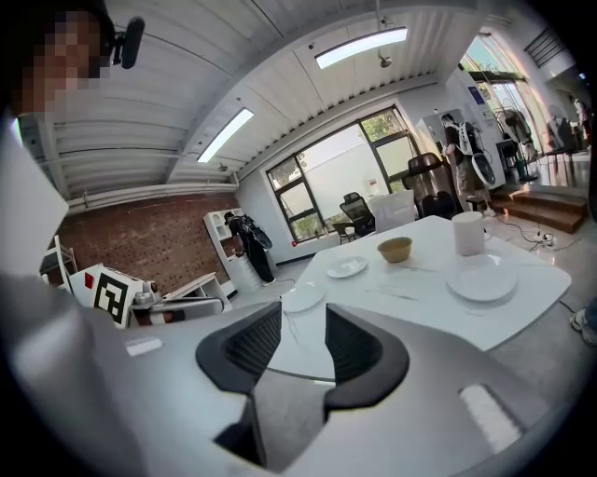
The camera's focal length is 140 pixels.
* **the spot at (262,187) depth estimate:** 3.45 meters
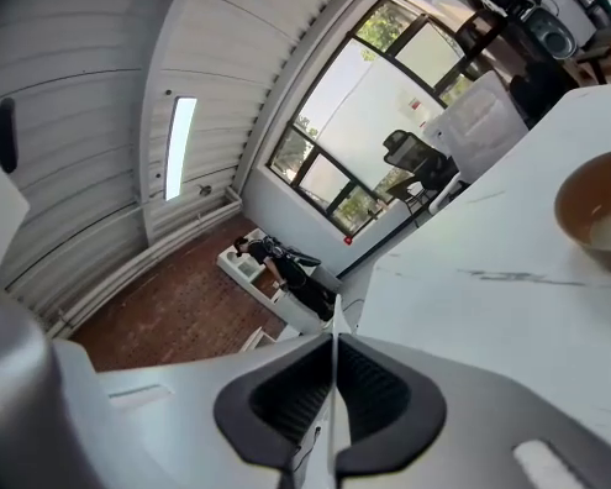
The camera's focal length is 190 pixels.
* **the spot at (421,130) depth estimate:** 1.67 meters
